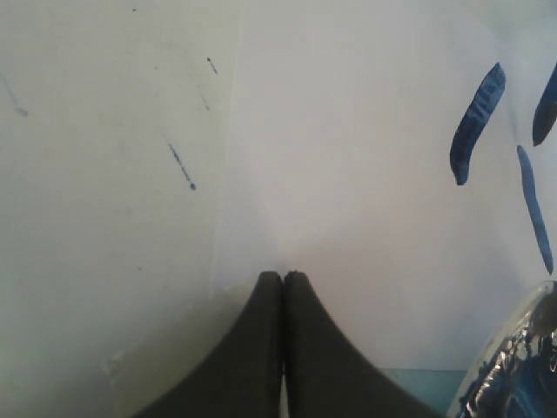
Which object has the greater depth, the spot at x=300, y=142 or the spot at x=137, y=158?

the spot at x=300, y=142

How far into the scene is the spot at x=139, y=404, counting from the camera? Use centimetres.

9.7 cm

Is the spot at x=440, y=164 or is the spot at x=491, y=22 the farther one from the camera?

the spot at x=491, y=22

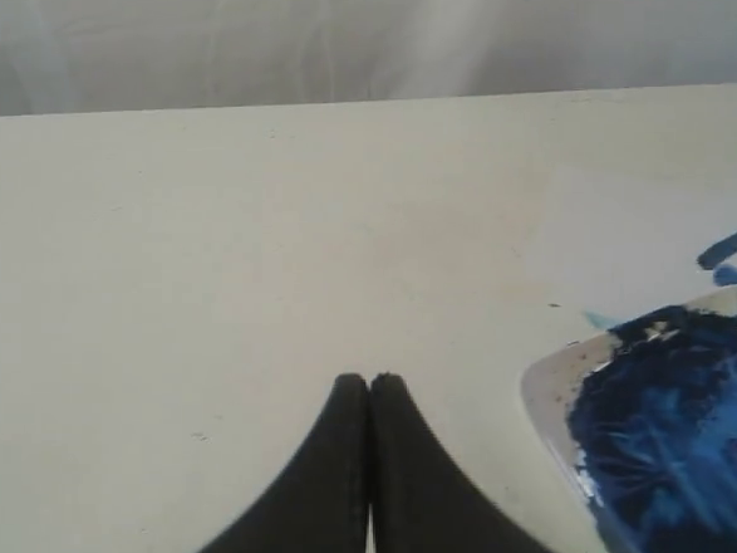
Which object has the greater depth, the spot at x=298, y=239 or the spot at x=391, y=421?

the spot at x=298, y=239

How far into the scene is the spot at x=34, y=65, counting from the camera? Use centimetres.

66.9 cm

Is the spot at x=291, y=235 or is the spot at x=124, y=157 the farther one from the camera?

the spot at x=124, y=157

